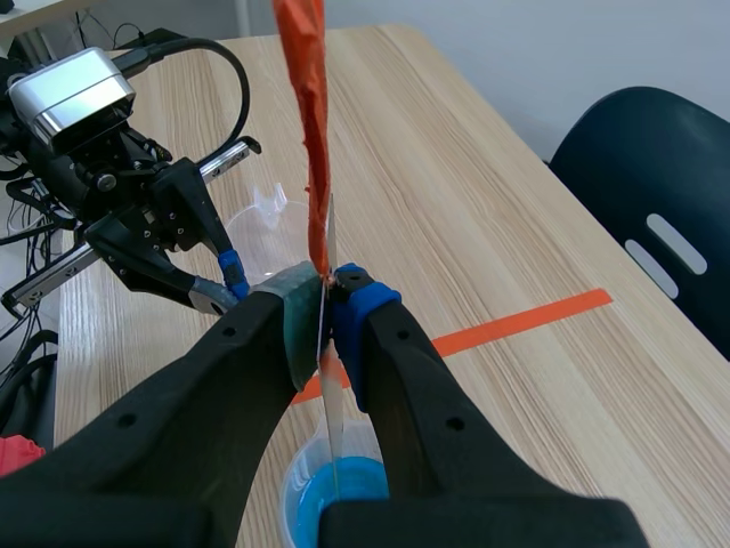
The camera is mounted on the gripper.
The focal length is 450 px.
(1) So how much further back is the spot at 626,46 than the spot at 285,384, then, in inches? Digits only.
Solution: 29.6
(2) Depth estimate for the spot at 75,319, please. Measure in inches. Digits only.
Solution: 16.5
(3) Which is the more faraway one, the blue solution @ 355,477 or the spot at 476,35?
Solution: spot at 476,35
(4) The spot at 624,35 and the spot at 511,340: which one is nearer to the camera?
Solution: spot at 511,340
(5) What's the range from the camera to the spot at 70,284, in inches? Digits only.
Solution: 17.5
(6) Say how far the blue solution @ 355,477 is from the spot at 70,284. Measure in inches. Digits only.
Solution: 13.7
